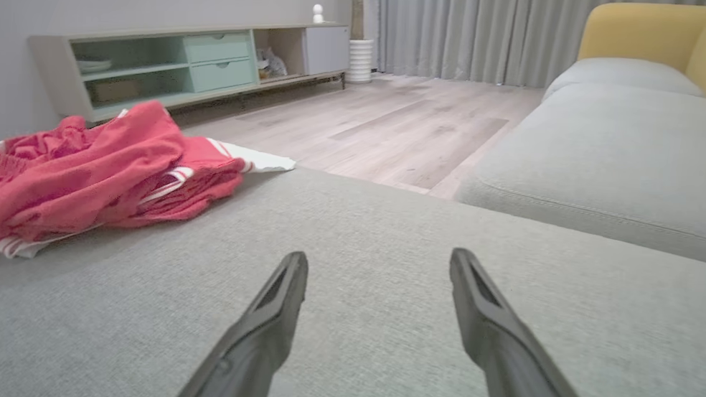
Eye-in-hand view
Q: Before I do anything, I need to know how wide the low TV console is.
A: 14.6in
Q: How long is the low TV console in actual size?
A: 76.4in
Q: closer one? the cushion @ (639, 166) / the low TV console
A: the cushion
